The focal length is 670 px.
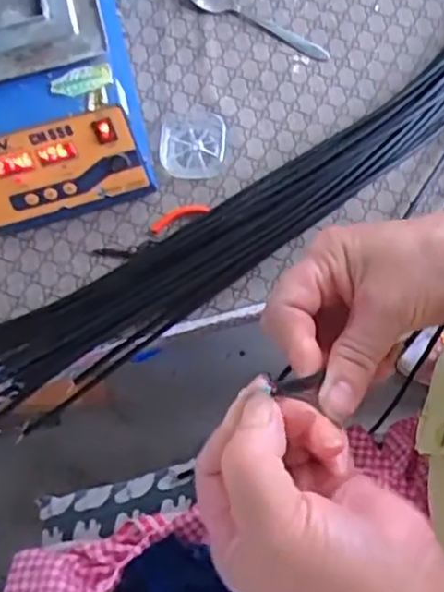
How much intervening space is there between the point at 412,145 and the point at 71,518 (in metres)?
0.458

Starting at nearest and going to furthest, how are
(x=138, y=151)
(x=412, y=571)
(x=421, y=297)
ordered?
(x=412, y=571) < (x=421, y=297) < (x=138, y=151)

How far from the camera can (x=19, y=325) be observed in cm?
58.3

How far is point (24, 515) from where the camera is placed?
120.2 centimetres

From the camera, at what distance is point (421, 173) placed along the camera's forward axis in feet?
1.822

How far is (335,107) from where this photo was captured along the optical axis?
0.579 m

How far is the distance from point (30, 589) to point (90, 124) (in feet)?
1.255

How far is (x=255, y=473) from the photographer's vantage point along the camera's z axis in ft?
0.790

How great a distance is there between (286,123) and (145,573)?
1.299ft

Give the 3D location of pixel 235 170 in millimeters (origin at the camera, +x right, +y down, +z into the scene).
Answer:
(13, -112, 583)

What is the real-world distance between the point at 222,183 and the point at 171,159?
50mm

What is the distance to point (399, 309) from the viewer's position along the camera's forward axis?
0.290 metres

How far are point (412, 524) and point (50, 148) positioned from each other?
1.328 ft

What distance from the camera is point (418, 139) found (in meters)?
0.554

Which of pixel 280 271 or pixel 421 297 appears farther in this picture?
pixel 280 271

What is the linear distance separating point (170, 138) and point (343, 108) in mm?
157

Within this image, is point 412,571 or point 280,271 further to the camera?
point 280,271

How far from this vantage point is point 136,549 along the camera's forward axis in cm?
62.3

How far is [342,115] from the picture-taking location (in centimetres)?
57.8

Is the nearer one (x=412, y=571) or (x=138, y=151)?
(x=412, y=571)

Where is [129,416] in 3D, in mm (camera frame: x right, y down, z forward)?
(-147, 195, 1203)

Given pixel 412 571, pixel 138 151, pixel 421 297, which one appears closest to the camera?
pixel 412 571

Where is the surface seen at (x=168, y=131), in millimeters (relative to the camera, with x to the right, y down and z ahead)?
(-46, -148, 594)
